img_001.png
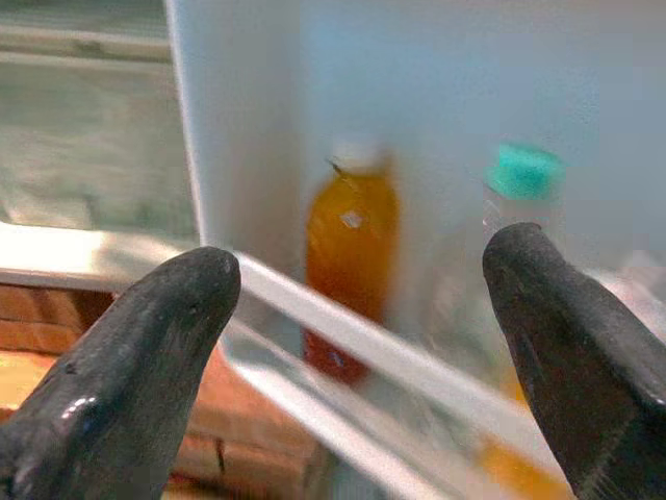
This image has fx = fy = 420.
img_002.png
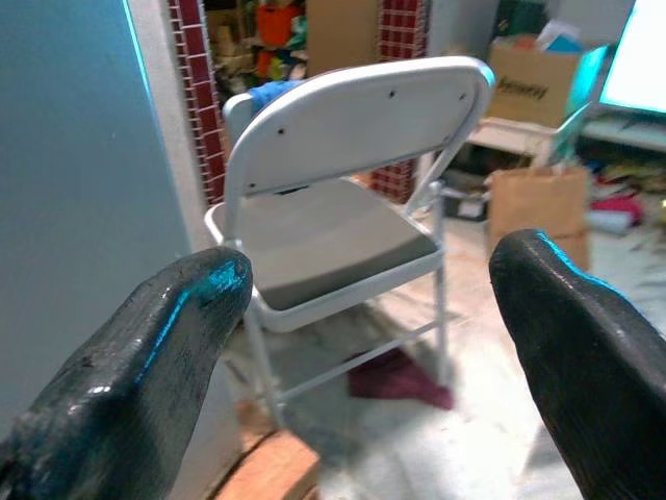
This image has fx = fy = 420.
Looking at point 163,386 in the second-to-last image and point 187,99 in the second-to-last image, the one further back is point 187,99 in the second-to-last image.
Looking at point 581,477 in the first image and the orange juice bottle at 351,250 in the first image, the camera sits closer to point 581,477 in the first image.
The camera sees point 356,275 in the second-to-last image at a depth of 262 mm.
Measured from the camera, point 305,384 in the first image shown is 301 mm away.
